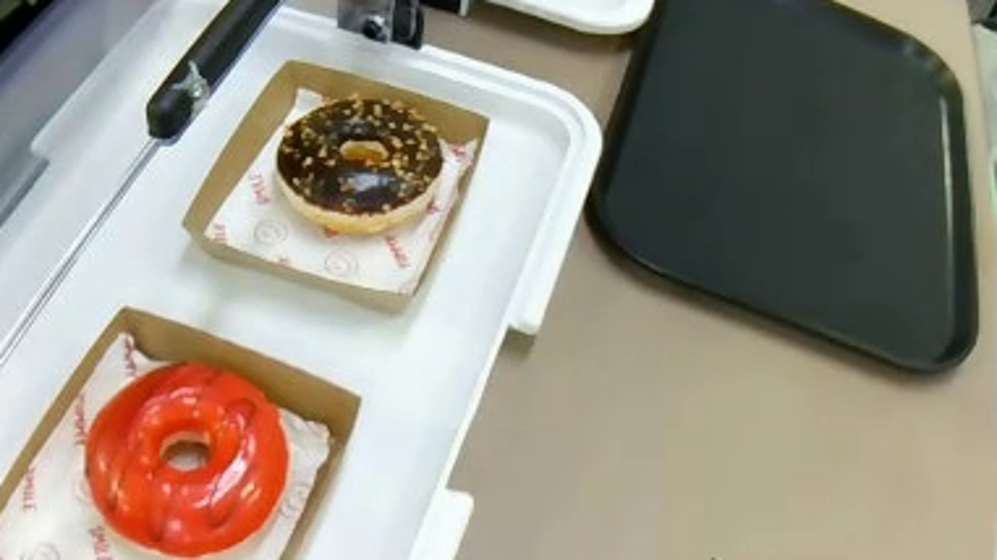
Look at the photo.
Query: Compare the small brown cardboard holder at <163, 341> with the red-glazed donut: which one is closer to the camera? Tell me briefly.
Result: the red-glazed donut
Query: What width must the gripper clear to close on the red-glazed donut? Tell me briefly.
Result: Just about 8.9 cm.
